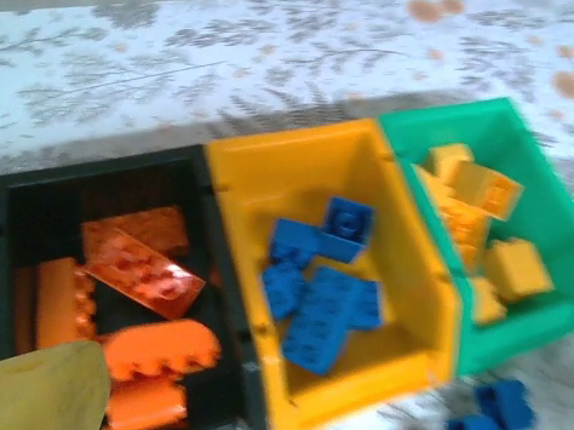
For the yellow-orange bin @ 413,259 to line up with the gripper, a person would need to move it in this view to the left.
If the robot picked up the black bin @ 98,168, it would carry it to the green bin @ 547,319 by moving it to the right in the frame.
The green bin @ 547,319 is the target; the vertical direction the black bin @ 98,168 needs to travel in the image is down.
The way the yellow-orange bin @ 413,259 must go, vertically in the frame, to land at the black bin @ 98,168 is up.
